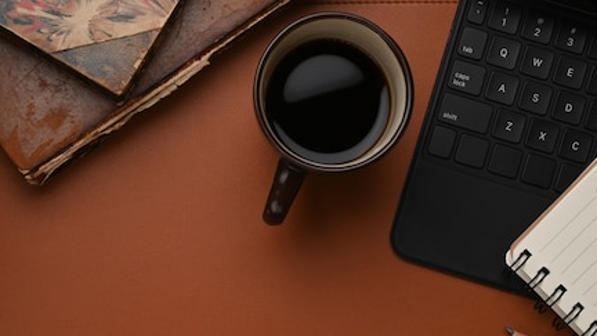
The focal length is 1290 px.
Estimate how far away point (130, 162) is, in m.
0.70
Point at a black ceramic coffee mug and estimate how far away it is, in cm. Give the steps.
Location: (329, 98)
Endpoints: (268, 223), (368, 21)
Span in pixels = sqrt((368 - 268)**2 + (223 - 21)**2) = 225 px
Actual span ~ 11.6 cm
Distance = focal length * actual span / span in pixels = 1290 * 11.6 / 225 = 66.5 cm
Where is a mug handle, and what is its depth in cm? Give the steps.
Location: (282, 191)
Endpoints: (271, 223), (293, 165)
Span in pixels = sqrt((293 - 271)**2 + (223 - 165)**2) = 62 px
Actual span ~ 3.1 cm
Distance = focal length * actual span / span in pixels = 1290 * 3.1 / 62 = 64.5 cm
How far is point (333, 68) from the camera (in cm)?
66.7
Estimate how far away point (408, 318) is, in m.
0.70
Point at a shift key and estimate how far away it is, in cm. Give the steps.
Location: (465, 114)
Endpoints: (441, 105), (488, 120)
Span in pixels = sqrt((488 - 441)**2 + (120 - 105)**2) = 49 px
Actual span ~ 2.6 cm
Distance = focal length * actual span / span in pixels = 1290 * 2.6 / 49 = 68.4 cm
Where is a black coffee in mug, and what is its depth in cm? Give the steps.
Location: (328, 101)
Endpoints: (279, 62), (376, 140)
Span in pixels = sqrt((376 - 279)**2 + (140 - 62)**2) = 124 px
Actual span ~ 6.4 cm
Distance = focal length * actual span / span in pixels = 1290 * 6.4 / 124 = 66.6 cm
